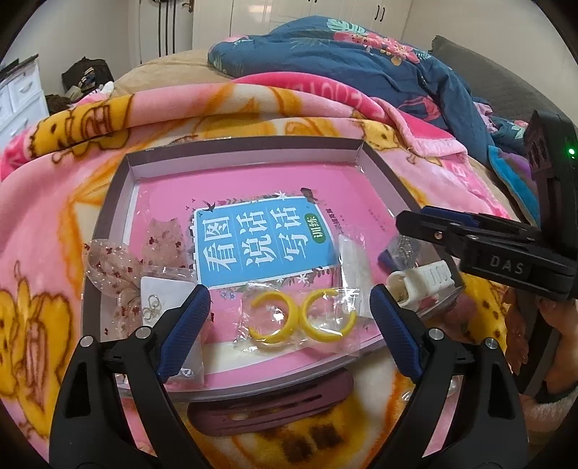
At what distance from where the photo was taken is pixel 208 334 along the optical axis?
5.40 inches

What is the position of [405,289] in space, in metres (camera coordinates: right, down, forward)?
(0.087, 0.044, 0.145)

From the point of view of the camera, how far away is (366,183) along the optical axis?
10.83 inches

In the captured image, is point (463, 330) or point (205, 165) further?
point (205, 165)

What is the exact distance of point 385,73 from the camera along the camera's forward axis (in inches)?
14.74

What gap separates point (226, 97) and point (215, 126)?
0.048 m

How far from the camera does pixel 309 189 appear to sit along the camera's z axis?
24.5 cm

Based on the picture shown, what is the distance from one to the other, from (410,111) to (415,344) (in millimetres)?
627

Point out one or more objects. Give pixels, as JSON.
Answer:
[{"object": "bagged yellow hoop earrings", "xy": [303, 319]}]

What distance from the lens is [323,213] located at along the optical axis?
22.4 centimetres

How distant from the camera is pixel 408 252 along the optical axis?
18.6 cm

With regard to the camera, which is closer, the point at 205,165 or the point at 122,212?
the point at 122,212

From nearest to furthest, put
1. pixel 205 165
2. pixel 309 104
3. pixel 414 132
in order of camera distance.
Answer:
pixel 205 165 → pixel 309 104 → pixel 414 132

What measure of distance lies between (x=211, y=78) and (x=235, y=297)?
2.197 ft

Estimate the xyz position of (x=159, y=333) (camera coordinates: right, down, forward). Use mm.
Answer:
(-46, 37, 63)

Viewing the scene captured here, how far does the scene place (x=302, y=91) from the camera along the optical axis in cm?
33.7

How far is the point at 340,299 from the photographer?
0.478 feet

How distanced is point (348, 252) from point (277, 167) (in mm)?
140
